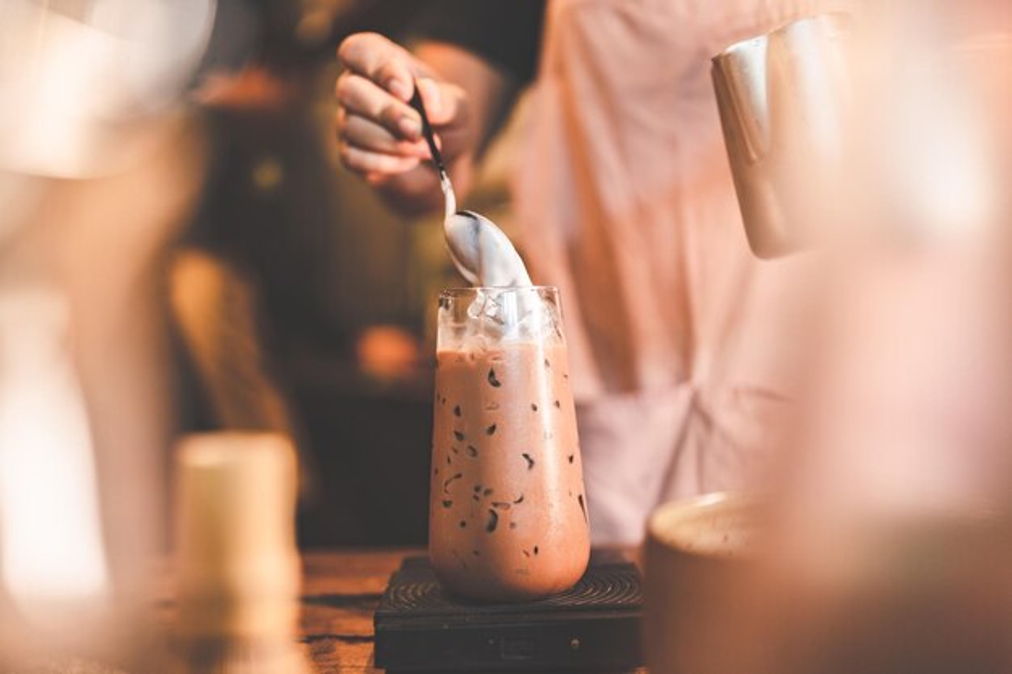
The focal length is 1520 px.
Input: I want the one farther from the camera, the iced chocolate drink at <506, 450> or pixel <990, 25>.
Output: iced chocolate drink at <506, 450>
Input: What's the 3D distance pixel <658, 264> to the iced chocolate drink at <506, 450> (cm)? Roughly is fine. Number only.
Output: 33
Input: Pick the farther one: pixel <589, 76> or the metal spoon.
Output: pixel <589, 76>
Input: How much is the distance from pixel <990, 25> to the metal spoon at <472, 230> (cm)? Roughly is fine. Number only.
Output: 29
